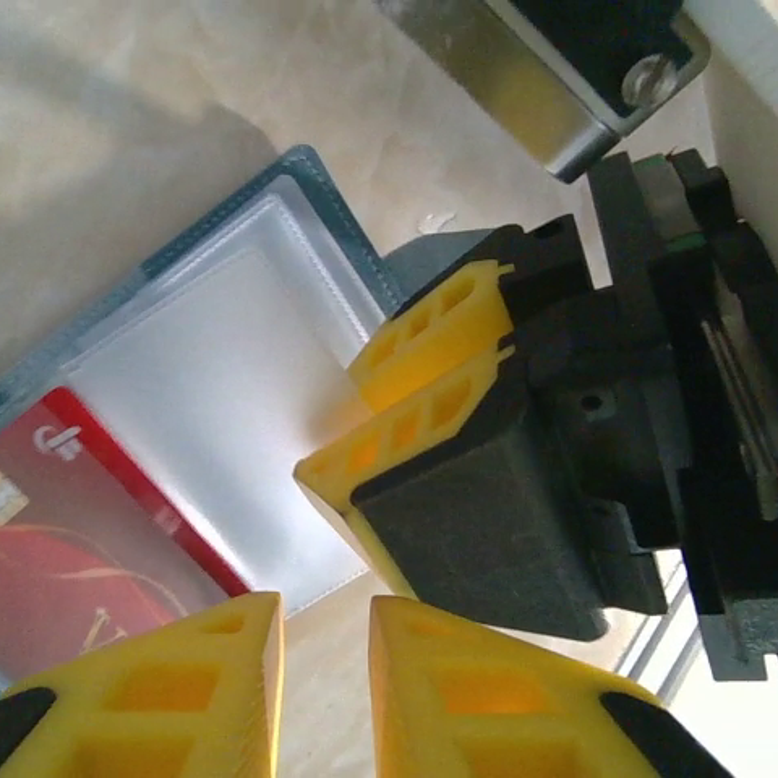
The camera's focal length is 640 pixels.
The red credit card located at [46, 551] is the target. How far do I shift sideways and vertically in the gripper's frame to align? It's 6.9 cm to the left and 3.1 cm down.
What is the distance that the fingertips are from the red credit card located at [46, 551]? Estimated at 9.3 cm.
